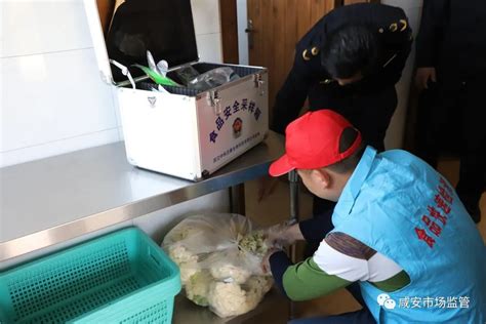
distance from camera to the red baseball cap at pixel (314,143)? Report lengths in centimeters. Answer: 192.7
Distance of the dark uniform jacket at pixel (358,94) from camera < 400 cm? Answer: yes
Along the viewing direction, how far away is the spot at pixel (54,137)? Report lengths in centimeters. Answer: 230.4
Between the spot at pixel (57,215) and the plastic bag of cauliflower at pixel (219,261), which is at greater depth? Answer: plastic bag of cauliflower at pixel (219,261)
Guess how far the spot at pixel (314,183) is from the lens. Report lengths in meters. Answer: 2.008
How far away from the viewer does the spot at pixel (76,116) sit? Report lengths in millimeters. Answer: 2331
